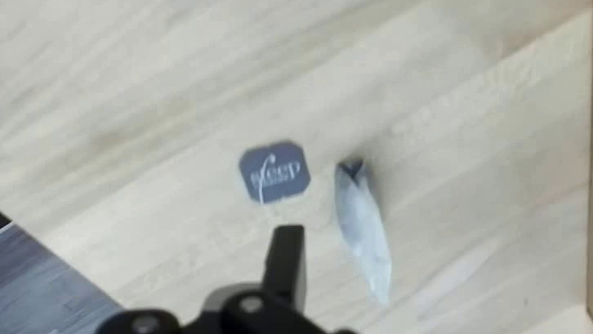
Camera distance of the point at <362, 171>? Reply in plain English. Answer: The point at <362, 171> lies at roughly 26.2 centimeters from the camera.
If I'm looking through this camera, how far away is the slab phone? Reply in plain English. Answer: I can't see the slab phone here.
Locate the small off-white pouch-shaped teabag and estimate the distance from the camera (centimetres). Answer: <365, 233>, 26.2 centimeters
